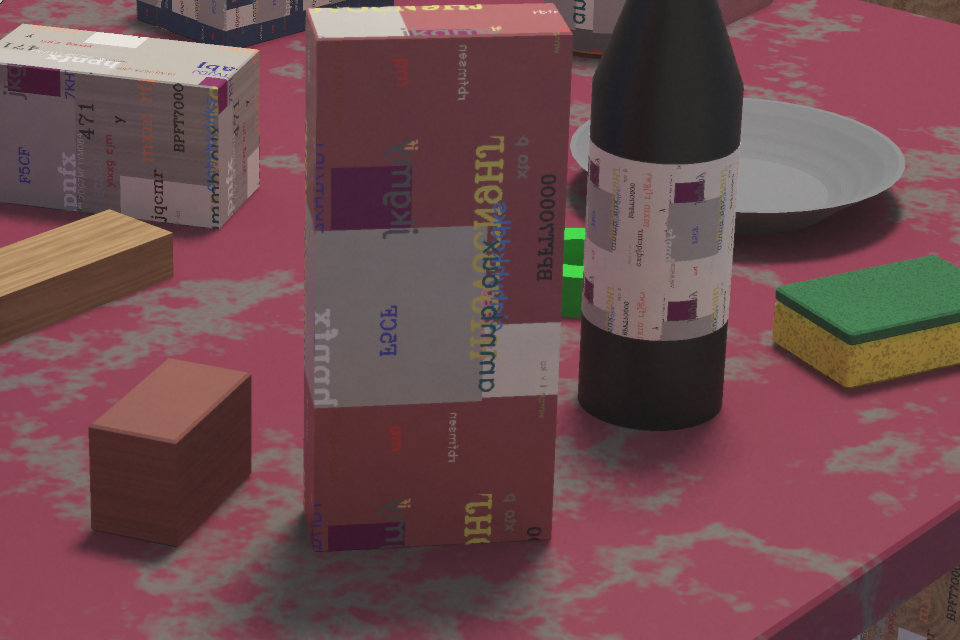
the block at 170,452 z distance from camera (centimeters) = 105
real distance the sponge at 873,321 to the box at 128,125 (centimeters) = 37
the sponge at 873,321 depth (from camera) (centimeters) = 121
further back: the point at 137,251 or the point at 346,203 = point at 137,251
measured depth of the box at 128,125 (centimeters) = 135
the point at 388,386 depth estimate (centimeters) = 105
